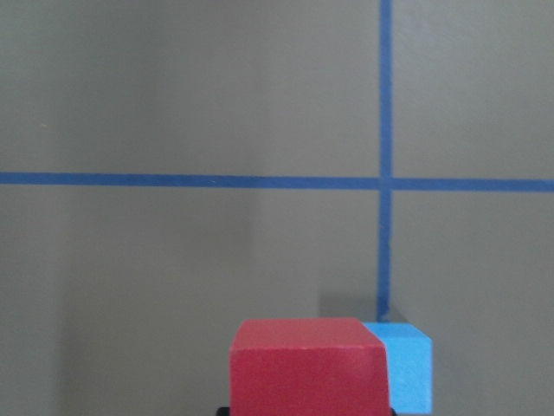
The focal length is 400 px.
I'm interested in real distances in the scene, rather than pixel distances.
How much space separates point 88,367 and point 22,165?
17.3cm

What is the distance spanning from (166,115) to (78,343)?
0.642ft

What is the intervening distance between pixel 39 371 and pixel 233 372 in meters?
0.266

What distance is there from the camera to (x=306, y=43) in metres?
0.326

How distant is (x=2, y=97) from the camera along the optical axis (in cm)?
33.6

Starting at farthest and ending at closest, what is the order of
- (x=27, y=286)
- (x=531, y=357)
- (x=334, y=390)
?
(x=27, y=286) → (x=531, y=357) → (x=334, y=390)

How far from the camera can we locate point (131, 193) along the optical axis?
32.5 cm

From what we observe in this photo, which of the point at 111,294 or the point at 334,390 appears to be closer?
the point at 334,390

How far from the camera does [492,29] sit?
31.9 centimetres

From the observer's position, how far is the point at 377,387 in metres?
0.132

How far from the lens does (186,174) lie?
32.4 cm

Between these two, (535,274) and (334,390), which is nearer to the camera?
(334,390)

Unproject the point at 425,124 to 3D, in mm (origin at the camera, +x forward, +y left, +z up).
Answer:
(317, -117, 67)

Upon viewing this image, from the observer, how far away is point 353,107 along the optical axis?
32.1cm

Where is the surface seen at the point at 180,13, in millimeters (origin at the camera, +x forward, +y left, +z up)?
(333, 80, 163)

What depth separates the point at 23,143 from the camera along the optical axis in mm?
333

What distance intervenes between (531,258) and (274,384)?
262 millimetres

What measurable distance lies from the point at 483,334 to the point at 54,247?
34.3 centimetres

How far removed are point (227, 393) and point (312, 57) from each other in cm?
27.4

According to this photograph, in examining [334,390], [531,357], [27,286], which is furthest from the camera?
[27,286]

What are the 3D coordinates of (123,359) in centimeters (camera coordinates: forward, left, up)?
(31.7, 12.1, -11.8)

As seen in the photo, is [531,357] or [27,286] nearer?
[531,357]

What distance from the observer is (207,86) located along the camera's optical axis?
1.075 ft
